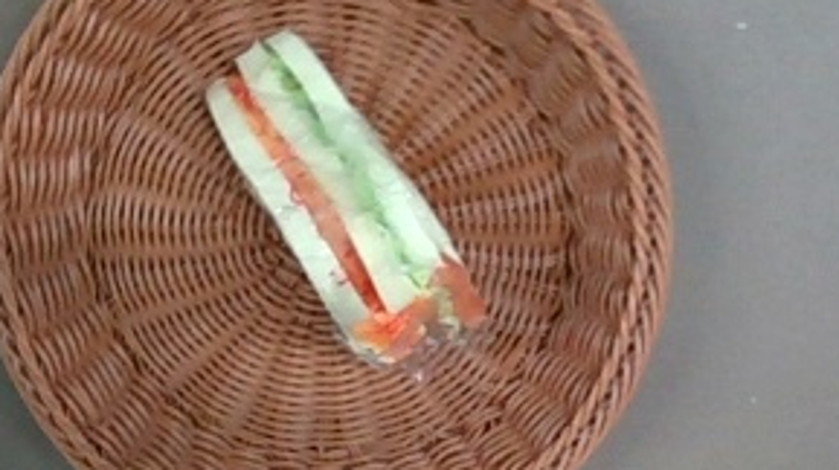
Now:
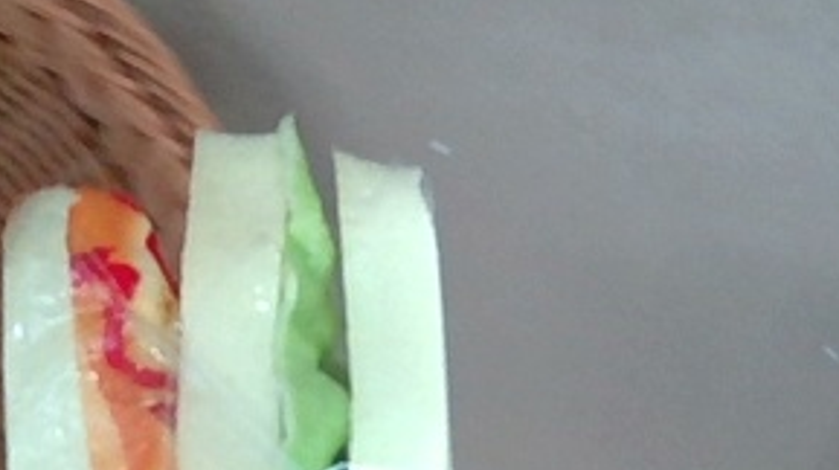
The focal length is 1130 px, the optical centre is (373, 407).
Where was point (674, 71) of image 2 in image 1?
out of view
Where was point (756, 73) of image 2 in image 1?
out of view
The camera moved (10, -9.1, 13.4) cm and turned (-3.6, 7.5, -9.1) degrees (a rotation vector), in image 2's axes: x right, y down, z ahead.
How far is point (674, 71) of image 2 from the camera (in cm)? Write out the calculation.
Same point in image 1: out of view, so can't triangulate
Depth ≈ 35.0 cm
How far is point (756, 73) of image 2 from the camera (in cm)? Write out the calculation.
Same point in image 1: out of view, so can't triangulate
Depth ≈ 35.1 cm
